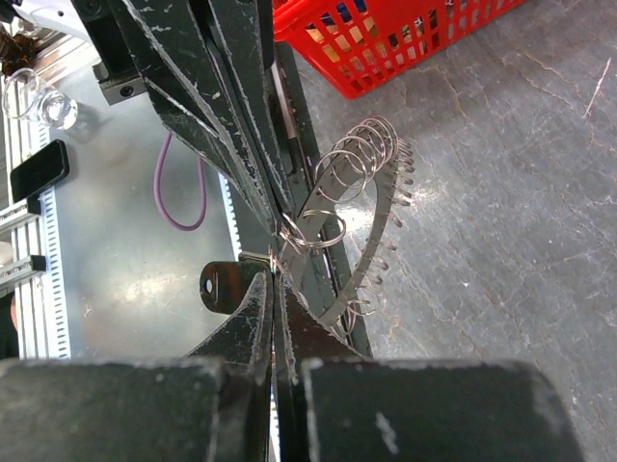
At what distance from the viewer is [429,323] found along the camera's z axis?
49.0 cm

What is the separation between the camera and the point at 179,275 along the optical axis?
0.613 meters

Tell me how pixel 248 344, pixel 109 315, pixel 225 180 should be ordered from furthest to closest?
1. pixel 109 315
2. pixel 225 180
3. pixel 248 344

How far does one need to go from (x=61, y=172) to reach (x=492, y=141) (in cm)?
68.9

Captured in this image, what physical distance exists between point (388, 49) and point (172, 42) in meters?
0.389

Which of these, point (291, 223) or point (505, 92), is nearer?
point (291, 223)

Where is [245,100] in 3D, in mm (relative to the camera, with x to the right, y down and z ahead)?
(-21, -44, 139)

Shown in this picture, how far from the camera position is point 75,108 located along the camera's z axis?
72.6 centimetres

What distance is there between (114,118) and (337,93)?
1.322 feet

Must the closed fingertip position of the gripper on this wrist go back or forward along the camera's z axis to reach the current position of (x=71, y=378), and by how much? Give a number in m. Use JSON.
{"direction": "back", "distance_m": 0.117}

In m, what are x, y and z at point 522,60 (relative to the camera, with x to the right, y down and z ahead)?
(0.246, -0.198, 0.496)

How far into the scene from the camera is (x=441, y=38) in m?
0.495

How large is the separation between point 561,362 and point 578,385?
25 mm

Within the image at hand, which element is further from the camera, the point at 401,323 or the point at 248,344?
the point at 401,323

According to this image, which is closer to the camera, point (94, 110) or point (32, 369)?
point (32, 369)

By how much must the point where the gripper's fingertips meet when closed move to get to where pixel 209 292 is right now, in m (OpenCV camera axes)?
(-0.029, 0.008, 0.023)

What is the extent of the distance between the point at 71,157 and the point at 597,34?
79.2 cm

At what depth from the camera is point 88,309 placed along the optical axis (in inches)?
26.25

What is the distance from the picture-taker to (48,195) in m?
0.728

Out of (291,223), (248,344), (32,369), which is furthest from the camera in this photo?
(291,223)

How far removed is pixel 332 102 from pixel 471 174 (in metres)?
0.206

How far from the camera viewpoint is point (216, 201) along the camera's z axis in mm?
609

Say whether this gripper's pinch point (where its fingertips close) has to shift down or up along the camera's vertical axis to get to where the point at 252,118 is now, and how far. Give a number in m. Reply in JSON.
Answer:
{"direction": "up", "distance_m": 0.056}

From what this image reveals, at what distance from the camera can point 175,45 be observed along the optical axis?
127mm

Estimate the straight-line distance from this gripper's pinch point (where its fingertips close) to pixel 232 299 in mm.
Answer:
25

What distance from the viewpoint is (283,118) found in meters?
0.590

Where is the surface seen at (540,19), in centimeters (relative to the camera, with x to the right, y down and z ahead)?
(26.6, -24.4, 49.6)
